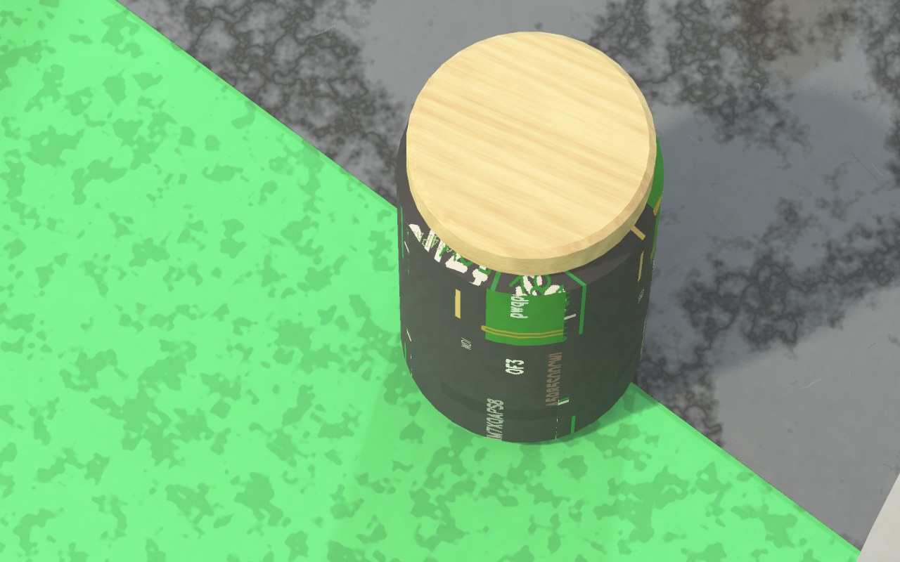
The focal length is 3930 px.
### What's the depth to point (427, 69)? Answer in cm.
120.2 cm.

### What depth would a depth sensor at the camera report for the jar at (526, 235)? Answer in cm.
103.0 cm.

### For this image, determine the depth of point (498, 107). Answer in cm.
104.4 cm.

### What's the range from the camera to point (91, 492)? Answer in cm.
115.0 cm.

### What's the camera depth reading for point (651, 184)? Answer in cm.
104.5 cm.

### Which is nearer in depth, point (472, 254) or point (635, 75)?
Point (472, 254).

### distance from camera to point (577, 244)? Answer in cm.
103.0 cm.

